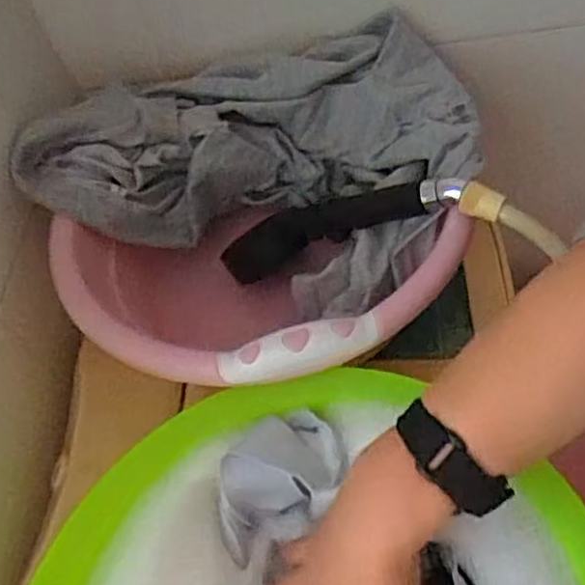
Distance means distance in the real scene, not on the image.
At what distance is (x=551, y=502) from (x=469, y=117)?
32.7 centimetres

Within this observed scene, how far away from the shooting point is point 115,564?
0.486 metres

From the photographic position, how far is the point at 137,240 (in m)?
0.666

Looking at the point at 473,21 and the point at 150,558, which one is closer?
the point at 150,558

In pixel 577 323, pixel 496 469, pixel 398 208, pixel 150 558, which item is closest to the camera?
pixel 577 323

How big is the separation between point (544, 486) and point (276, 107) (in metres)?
0.412

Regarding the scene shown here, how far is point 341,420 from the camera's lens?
509 millimetres

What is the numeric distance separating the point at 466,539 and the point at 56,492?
34.6 cm

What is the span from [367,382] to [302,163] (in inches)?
10.46

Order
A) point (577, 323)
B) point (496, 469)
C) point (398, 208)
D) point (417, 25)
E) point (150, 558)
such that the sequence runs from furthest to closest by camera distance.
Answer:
point (417, 25) → point (398, 208) → point (150, 558) → point (496, 469) → point (577, 323)

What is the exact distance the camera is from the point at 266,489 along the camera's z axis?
51.5 centimetres

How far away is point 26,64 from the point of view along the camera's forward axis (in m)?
0.710

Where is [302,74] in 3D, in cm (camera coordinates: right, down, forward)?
(1.0, -21.1, 65.5)

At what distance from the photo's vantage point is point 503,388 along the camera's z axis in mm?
353

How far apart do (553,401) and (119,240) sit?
43.4 centimetres

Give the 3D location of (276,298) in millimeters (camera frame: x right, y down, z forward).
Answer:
(-13, 4, 637)

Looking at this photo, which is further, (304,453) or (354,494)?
(304,453)

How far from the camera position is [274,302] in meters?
0.638

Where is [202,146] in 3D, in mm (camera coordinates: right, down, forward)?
(-82, -134, 633)

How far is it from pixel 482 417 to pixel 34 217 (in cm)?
43.8

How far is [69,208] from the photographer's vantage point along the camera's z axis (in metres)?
0.625

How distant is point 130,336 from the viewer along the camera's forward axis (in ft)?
1.745

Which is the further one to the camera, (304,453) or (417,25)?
(417,25)
